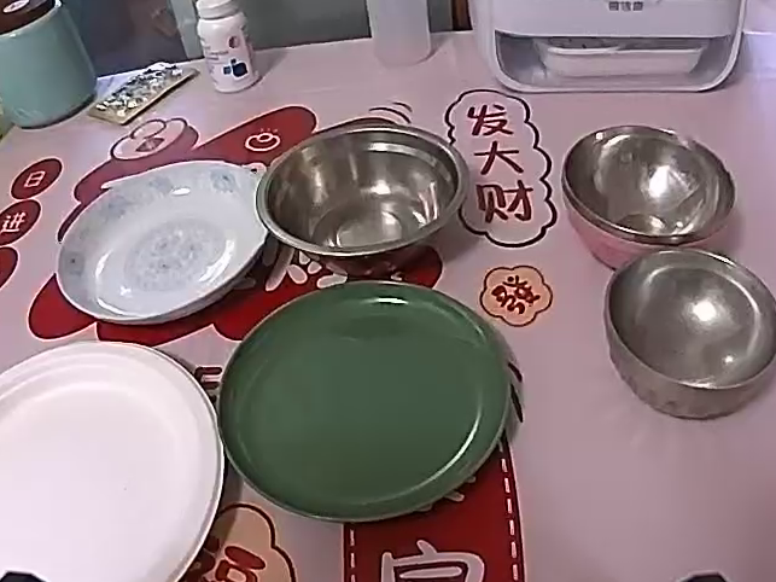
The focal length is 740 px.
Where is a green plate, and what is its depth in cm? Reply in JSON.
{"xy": [362, 402], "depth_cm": 44.8}
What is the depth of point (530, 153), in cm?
59.5
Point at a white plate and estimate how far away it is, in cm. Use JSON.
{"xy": [81, 473], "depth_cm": 44.6}
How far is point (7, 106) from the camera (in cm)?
72.2
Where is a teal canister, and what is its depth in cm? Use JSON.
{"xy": [34, 54], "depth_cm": 67.8}
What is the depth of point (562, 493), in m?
0.401
